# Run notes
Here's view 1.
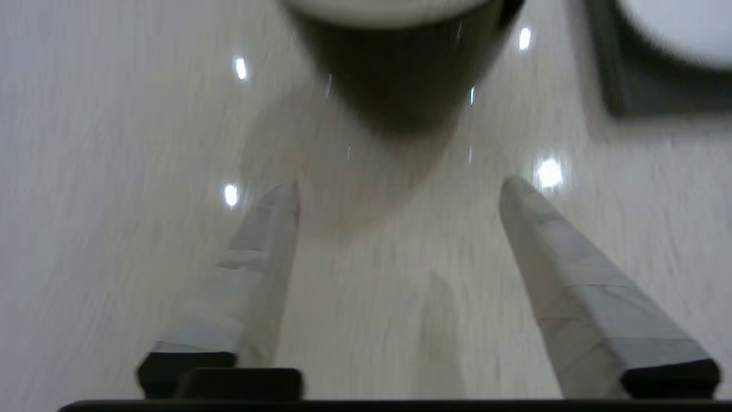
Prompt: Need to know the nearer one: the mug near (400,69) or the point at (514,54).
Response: mug near (400,69)

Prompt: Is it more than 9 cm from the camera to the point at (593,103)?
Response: yes

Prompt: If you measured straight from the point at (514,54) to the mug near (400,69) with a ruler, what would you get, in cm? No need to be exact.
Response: 10

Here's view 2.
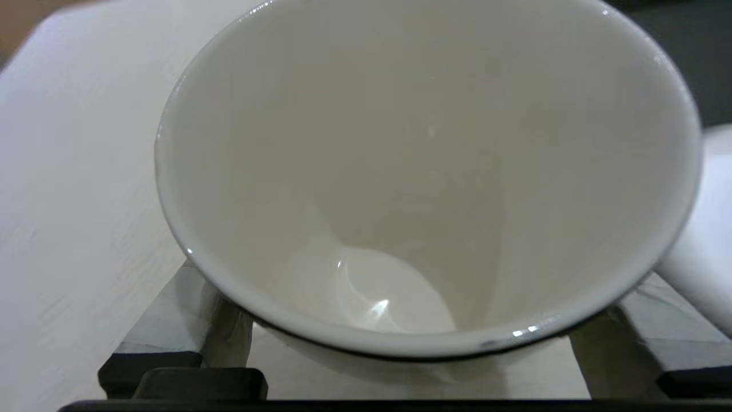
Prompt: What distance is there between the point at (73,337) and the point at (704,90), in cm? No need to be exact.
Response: 36

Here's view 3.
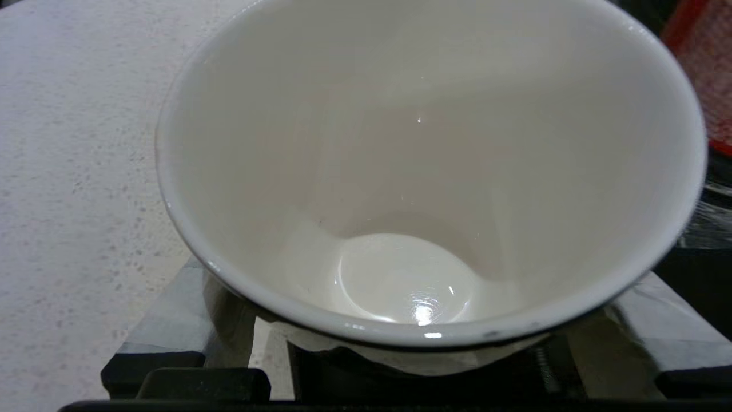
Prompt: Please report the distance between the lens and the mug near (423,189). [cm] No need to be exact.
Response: 10

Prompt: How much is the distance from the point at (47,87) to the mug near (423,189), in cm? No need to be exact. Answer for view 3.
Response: 35

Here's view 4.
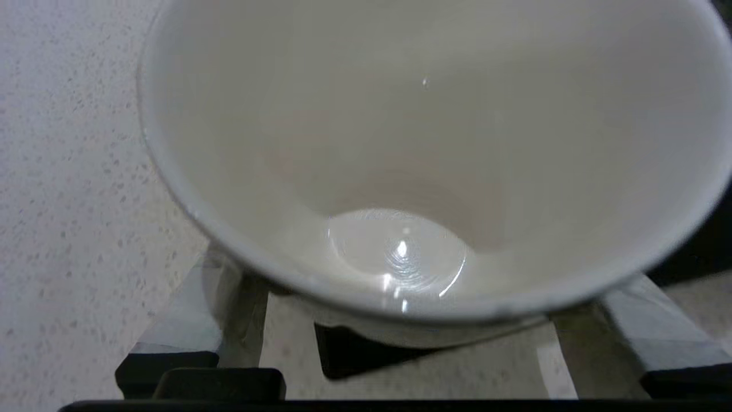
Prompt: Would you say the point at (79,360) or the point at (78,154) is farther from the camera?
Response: point at (78,154)

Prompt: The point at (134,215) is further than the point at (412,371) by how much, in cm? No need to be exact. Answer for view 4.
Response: 5

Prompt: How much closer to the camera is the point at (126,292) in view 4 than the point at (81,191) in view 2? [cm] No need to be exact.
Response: 9

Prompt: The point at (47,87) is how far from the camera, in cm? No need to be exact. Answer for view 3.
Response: 30

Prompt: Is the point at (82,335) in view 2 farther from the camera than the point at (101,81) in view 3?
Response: no

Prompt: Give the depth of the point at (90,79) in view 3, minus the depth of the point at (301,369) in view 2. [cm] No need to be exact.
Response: 13

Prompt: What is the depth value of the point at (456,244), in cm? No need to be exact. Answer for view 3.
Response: 11

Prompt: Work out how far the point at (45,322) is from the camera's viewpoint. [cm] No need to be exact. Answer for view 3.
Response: 21

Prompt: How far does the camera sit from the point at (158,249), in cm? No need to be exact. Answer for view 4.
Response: 19

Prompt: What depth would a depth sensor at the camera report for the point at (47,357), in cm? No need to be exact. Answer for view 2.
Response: 20

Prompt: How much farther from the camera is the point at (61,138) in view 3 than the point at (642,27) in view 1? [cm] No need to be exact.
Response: 8

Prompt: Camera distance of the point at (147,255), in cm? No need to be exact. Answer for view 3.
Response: 22

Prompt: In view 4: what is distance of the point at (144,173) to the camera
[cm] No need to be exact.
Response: 21

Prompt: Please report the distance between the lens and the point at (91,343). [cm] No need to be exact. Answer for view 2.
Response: 20

